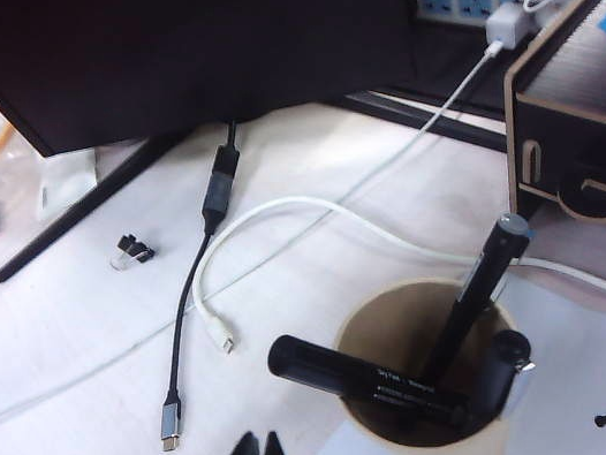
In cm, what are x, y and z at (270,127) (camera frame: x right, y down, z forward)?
(-3.2, -9.8, 51.6)

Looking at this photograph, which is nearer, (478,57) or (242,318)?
(242,318)

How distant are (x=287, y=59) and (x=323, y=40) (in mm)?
32

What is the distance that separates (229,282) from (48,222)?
0.242 meters

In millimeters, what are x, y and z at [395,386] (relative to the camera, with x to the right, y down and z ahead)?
(38, 64, 211)

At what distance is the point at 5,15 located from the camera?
1.309ft

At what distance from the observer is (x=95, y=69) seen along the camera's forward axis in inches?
16.95

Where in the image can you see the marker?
(371, 377)

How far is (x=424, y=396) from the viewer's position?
222 mm

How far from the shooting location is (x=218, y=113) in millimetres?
454

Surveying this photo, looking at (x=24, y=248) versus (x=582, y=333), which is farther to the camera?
(x=24, y=248)

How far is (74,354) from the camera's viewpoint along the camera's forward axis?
40.0cm

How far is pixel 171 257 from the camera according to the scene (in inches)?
17.20

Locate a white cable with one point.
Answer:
(304, 201)

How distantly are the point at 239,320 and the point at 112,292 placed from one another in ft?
0.419

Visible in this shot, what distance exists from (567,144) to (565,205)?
0.108 ft

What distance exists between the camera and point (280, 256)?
0.398 meters

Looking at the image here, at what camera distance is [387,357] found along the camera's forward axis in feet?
0.840

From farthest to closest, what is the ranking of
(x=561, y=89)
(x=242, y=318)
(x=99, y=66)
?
1. (x=99, y=66)
2. (x=242, y=318)
3. (x=561, y=89)
